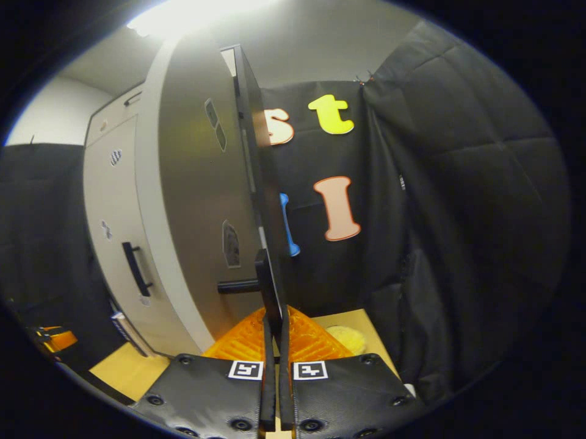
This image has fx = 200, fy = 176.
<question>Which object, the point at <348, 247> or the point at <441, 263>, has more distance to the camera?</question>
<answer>point at <348, 247></answer>
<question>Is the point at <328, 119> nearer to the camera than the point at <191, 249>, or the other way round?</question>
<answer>point at <191, 249></answer>
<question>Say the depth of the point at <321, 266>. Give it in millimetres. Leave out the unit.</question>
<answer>909</answer>
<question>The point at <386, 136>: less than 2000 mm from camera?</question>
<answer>Yes.</answer>
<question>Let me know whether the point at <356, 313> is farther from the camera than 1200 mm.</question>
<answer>No.</answer>
